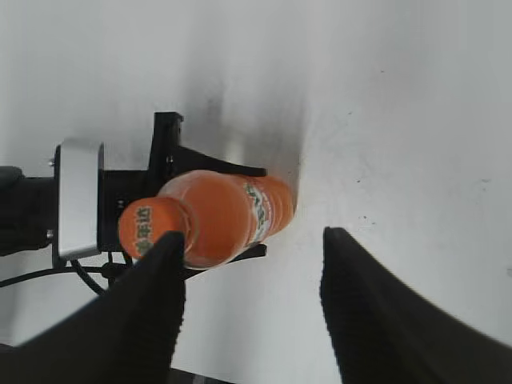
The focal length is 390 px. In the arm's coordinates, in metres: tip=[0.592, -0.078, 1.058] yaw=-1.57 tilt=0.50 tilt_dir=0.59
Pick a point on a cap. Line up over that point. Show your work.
Cap: at (148, 227)
Going straight down, the gripper lands at: (329, 197)
Offset right in the picture ≈ -0.062 m
Offset up in the picture ≈ 0.002 m
Picture right, in the arm's axes = (cos(yaw), sin(yaw)) = (cos(-1.57), sin(-1.57)) = (0.001, -1.000)
Picture up, in the arm's axes = (-sin(yaw), cos(yaw)) = (1.000, 0.001)
Move = offset right × picture right + offset up × picture up = -0.062 × (0.001, -1.000) + 0.002 × (1.000, 0.001) = (0.002, 0.062) m
Goal = tip + move = (0.592, -0.078) + (0.002, 0.062) = (0.594, -0.016) m
Length of the move = √(0.002² + 0.062²) = 0.062 m
Lined up before the move (within 0.02 m)? 0.062 ≥ 0.02, so no
